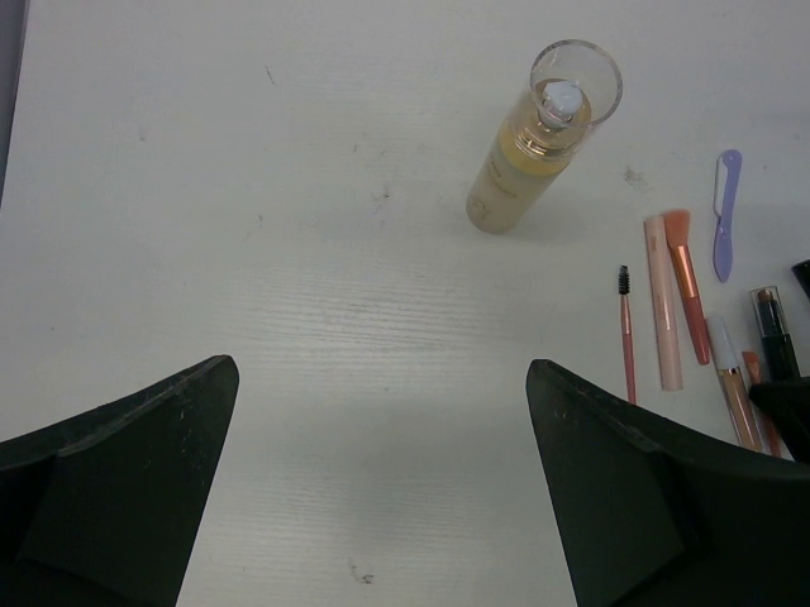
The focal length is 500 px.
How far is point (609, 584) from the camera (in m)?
0.09
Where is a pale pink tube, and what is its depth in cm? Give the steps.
Position in the image: (653, 226)
Edges: (654, 216), (673, 390)
Span in pixels = √((673 − 654)² + (390 − 216)²) = 175 px
Real span ≈ 13.0 cm
Depth = focal length × real span / span in pixels = 500 × 13.0 / 175 = 37.1 cm
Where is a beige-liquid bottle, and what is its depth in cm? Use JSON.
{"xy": [572, 95], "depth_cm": 21.9}
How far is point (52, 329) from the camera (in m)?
0.35
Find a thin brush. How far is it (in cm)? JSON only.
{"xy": [623, 271], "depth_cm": 36.7}
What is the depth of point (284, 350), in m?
0.35
